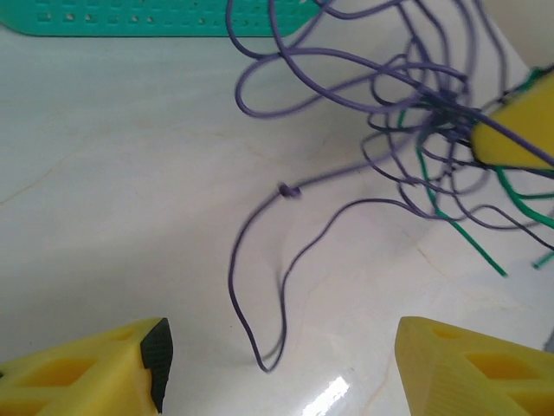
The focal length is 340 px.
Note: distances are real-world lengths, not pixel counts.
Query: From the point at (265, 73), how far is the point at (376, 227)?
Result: Around 13.6 cm.
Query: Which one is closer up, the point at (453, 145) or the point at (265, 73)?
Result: The point at (453, 145).
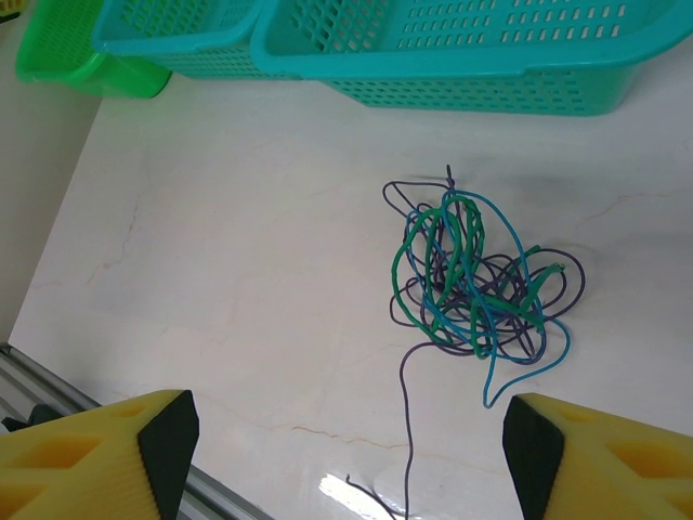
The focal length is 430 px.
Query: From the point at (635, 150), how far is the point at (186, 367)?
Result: Around 38.9 cm.
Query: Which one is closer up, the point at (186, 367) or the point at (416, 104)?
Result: The point at (416, 104).
